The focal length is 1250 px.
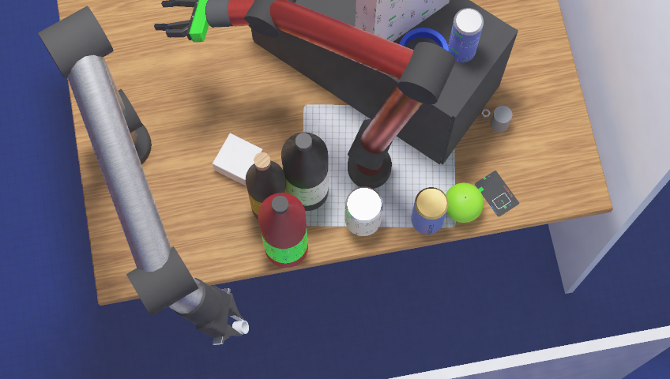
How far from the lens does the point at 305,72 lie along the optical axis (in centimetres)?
261.7

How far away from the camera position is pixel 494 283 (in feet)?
10.986

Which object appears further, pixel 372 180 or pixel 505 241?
pixel 505 241

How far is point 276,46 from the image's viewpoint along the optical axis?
259.4cm

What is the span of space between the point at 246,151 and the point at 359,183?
23.9cm

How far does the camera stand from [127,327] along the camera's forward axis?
3.313m

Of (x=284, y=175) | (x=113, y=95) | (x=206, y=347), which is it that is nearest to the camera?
(x=113, y=95)

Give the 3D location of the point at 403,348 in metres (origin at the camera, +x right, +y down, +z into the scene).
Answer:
(0.180, 0.419, 3.297)

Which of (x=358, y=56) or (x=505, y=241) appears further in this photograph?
(x=505, y=241)

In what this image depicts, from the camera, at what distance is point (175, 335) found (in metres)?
3.307

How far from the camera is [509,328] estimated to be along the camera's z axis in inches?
130.44

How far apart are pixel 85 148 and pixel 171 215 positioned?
0.767 ft

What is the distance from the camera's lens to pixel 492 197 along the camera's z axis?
100.93 inches

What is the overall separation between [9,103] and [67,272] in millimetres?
520

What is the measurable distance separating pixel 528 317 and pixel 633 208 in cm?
81.3

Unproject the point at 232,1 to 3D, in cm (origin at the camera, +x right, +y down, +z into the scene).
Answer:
(-18.2, -33.4, 222.8)

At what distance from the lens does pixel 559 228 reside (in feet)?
10.717
